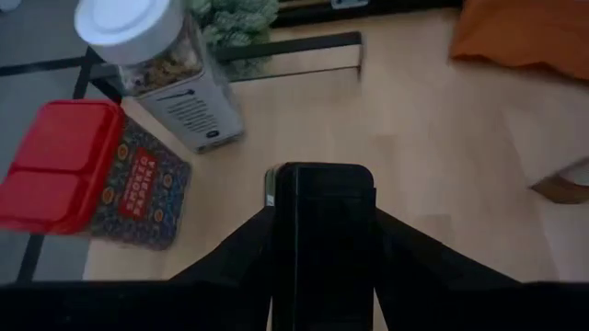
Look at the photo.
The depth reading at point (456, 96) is 0.360 m.
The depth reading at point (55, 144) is 0.133 m.
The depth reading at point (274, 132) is 0.212 m.
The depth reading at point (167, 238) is 0.182 m.
